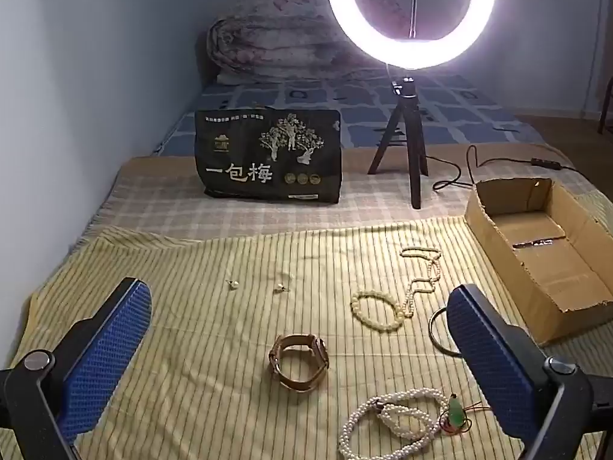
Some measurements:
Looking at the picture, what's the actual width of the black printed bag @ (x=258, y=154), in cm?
14.3 centimetres
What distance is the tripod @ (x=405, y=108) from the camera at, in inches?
21.8 inches
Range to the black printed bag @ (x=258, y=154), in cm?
57.9 centimetres
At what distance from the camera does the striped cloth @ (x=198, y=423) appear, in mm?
279 millimetres
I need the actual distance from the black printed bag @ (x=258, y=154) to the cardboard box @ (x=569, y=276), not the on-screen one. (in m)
0.497 metres
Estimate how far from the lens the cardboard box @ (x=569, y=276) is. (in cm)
38.5 centimetres
